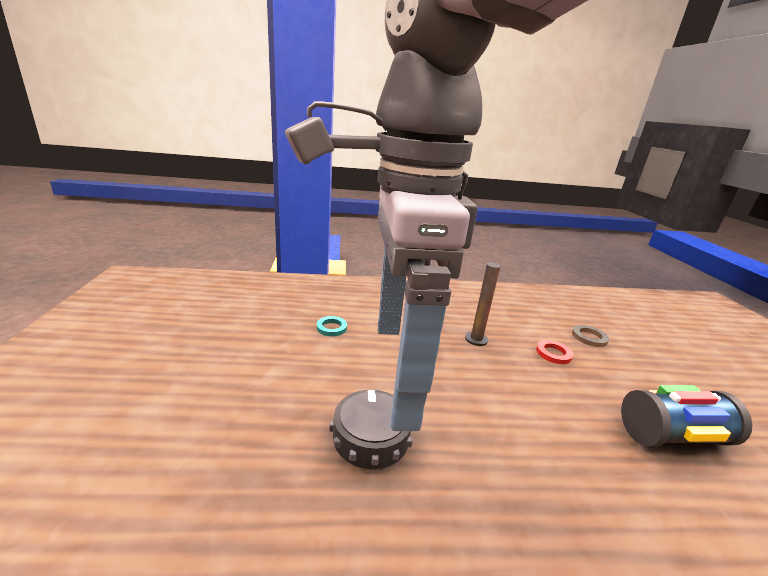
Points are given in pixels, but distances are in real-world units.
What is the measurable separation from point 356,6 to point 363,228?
4.551m

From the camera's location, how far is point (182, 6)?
19.592 ft

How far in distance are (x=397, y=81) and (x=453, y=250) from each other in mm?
115

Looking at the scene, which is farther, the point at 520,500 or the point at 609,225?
the point at 609,225

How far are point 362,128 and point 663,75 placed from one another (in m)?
5.252

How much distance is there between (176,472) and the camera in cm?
43.6

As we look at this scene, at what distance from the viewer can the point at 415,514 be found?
1.367 feet

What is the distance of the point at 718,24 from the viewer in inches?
86.06

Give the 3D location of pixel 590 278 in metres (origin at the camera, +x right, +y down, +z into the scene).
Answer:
(1.745, -0.080, 3.222)

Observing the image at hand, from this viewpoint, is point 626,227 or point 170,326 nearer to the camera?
point 170,326

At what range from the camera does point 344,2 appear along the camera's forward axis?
6.132 metres

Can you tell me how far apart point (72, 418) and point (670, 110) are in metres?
3.205

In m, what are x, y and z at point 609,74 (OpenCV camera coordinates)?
(4.111, -3.892, 6.952)

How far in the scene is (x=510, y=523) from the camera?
41.7 cm

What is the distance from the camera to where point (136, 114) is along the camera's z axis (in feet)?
21.549

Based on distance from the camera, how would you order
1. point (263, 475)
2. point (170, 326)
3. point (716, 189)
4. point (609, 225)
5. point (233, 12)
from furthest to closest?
point (233, 12)
point (609, 225)
point (716, 189)
point (170, 326)
point (263, 475)

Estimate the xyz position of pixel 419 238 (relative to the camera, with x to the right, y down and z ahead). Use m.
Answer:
(0.023, -0.032, 0.243)

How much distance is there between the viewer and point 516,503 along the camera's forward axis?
0.439 m

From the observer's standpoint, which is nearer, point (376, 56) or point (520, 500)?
point (520, 500)

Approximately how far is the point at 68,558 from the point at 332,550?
0.788 feet

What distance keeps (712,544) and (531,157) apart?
26.371 ft

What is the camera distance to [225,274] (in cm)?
90.6

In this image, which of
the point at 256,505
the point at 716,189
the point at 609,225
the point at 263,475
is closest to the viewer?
the point at 256,505
